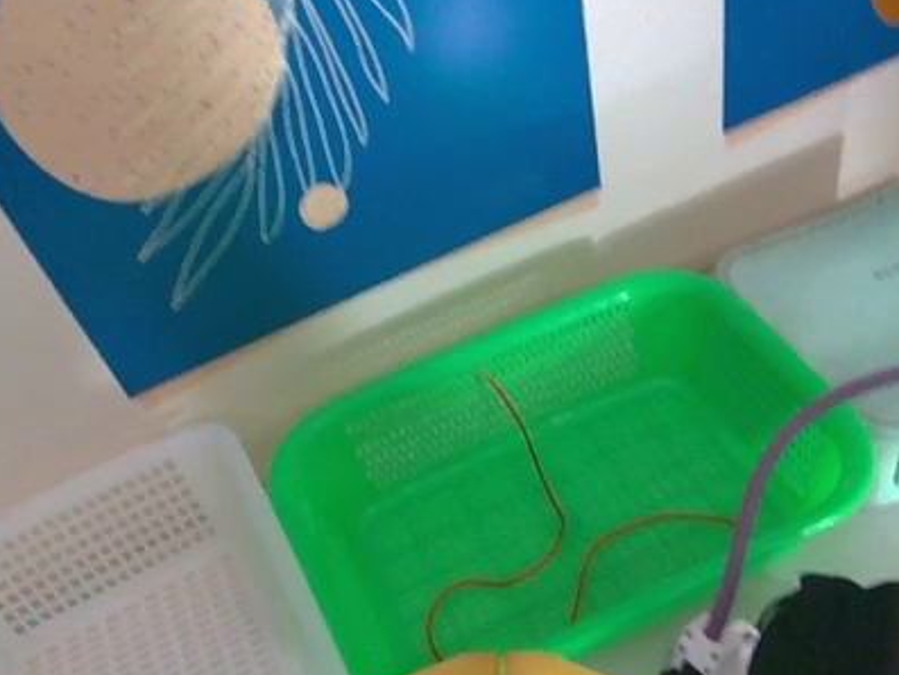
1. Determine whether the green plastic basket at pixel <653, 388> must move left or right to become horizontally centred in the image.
Left
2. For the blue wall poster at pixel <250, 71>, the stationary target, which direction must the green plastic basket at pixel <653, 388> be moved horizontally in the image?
Left
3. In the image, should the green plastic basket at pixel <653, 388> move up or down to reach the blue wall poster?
Up
